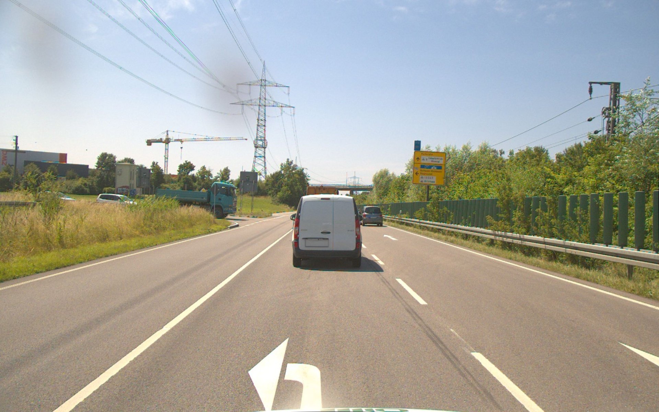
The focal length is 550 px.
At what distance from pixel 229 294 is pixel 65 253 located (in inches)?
299

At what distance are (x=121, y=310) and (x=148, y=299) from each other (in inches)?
36.6

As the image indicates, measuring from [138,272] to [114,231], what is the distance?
1011 centimetres

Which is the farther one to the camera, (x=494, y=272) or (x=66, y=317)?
(x=494, y=272)

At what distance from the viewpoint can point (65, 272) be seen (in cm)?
1240

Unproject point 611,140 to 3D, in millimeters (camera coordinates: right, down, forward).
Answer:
(10027, -2136, 20094)

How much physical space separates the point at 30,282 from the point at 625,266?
41.8 ft

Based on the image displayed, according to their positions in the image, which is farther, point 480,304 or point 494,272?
point 494,272

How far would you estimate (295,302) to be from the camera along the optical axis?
8.86 meters

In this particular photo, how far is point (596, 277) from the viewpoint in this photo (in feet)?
40.4

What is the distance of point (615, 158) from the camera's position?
19.8 metres

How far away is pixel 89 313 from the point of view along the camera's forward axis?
7803mm

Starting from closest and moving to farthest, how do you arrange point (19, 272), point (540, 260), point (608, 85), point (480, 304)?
point (480, 304) < point (19, 272) < point (540, 260) < point (608, 85)

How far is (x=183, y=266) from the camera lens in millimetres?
13882

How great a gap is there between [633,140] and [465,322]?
1301cm

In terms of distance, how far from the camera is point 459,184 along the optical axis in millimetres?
39531

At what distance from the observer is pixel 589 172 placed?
67.6 ft

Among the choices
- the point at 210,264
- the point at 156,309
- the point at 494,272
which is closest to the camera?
the point at 156,309

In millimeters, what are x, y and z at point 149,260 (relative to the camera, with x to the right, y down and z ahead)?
(-5113, 1507, 15286)

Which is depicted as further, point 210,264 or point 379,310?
point 210,264

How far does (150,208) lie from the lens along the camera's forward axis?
30.6m

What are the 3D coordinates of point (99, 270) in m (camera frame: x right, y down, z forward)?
(-5.52, 1.51, 12.98)

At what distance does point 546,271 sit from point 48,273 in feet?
38.1
